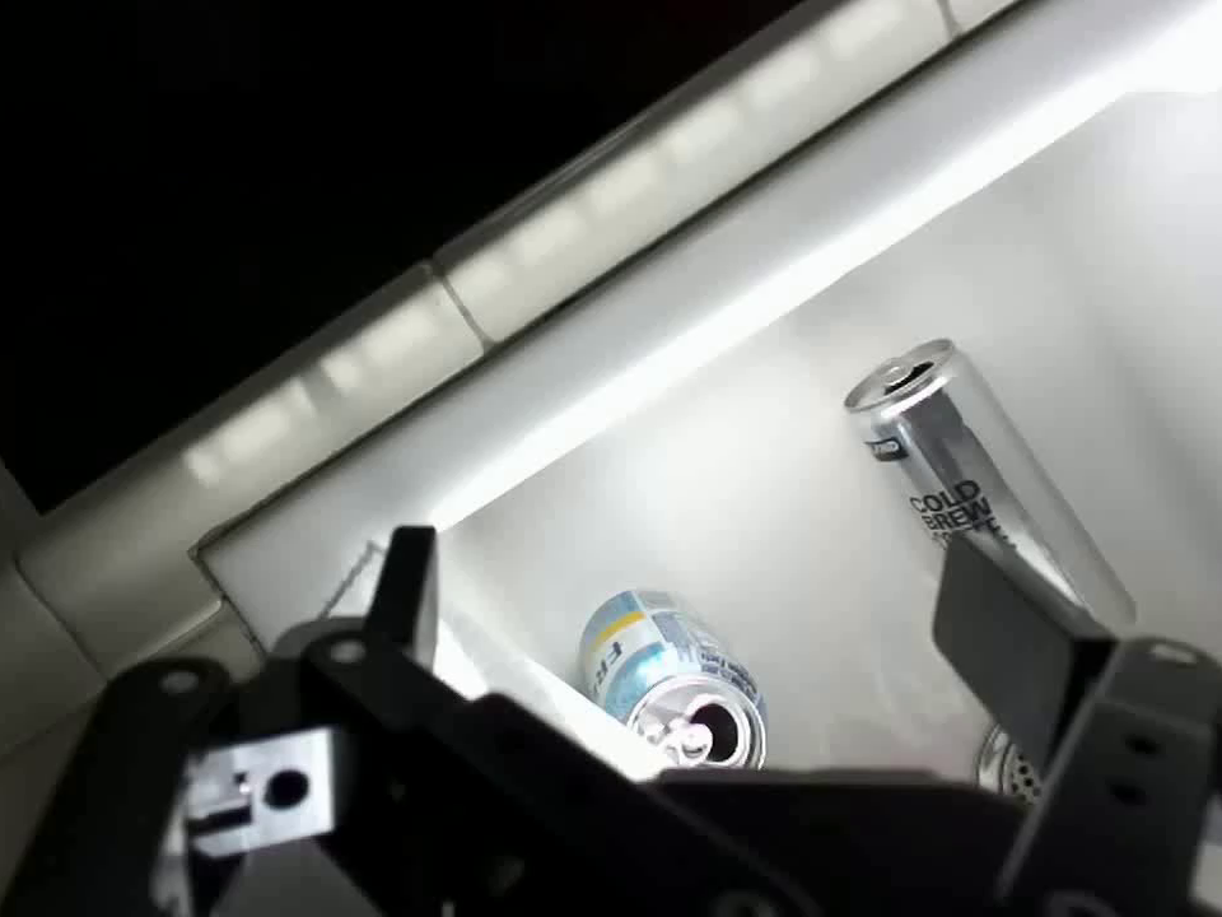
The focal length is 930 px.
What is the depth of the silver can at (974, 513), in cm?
40.5
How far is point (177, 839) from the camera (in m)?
0.09
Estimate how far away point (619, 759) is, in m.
0.29
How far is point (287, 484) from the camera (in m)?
0.28
